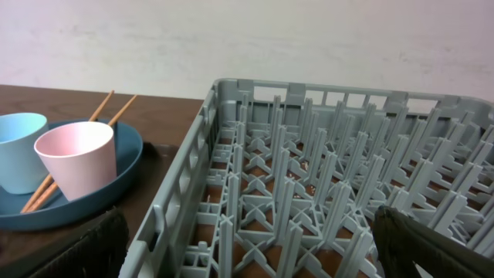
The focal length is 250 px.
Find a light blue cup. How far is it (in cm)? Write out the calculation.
Pixel: (23, 126)
Endpoints: (24, 113), (24, 193)
Apparent size = 193 - 113 = 80 px
Physical size ~ 10.1 cm
Depth = focal length * physical size / apparent size = 250 * 10.1 / 80 = 31.6 cm
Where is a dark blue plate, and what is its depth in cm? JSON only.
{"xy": [60, 211], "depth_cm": 24.9}
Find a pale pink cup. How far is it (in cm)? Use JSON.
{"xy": [74, 147], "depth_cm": 30.4}
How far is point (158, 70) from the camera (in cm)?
58.8
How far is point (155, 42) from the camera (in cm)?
55.8
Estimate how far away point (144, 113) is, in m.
0.537
